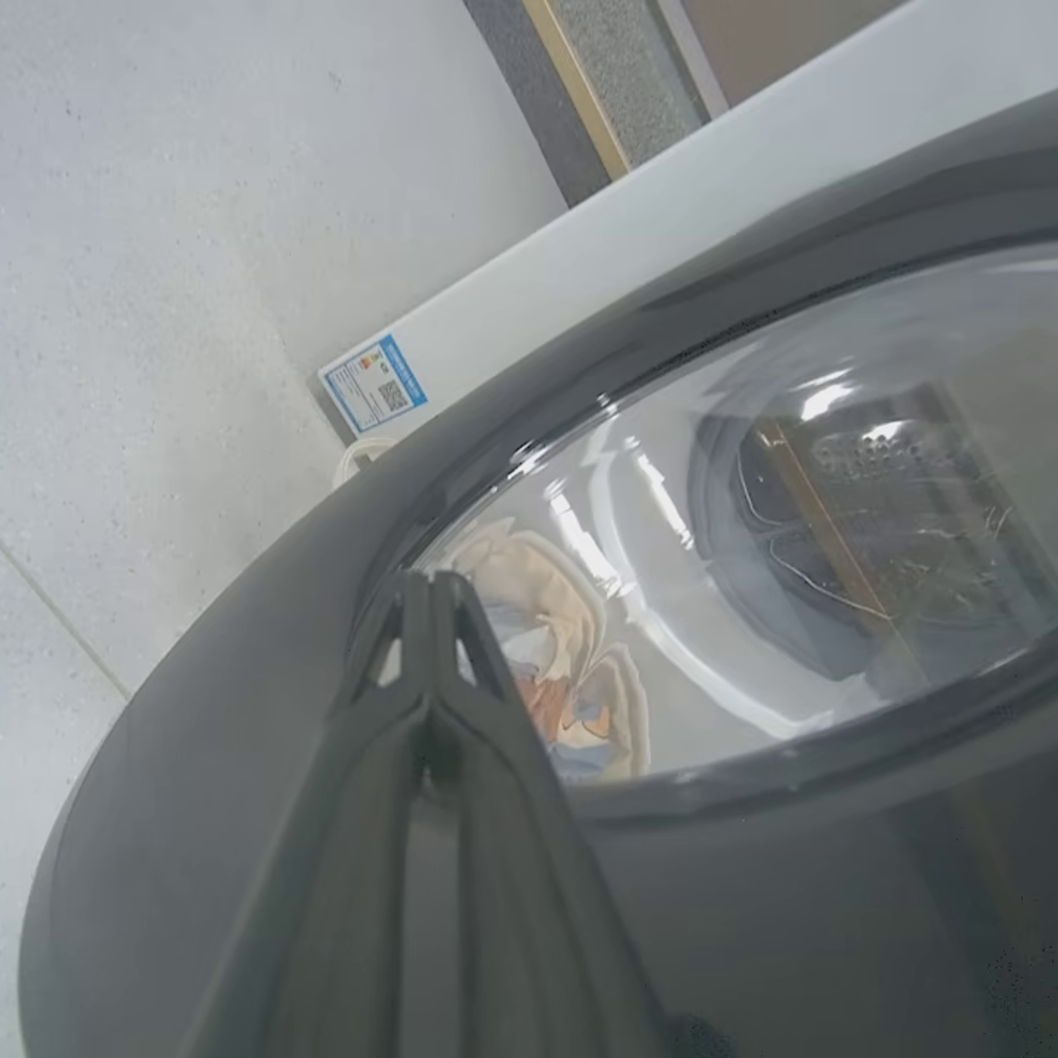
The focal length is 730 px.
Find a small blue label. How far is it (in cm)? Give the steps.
Position in the image: (372, 379)
Opposite edges: (356, 355), (392, 417)
Apparent span = sqrt((392 - 356)**2 + (417 - 355)**2) = 72 px
Physical span ~ 6.6 cm
Distance = focal length * physical span / apparent span = 730 * 6.6 / 72 = 66.9 cm
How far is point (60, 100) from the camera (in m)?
0.685
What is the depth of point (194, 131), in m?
0.786
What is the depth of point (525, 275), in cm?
52.9
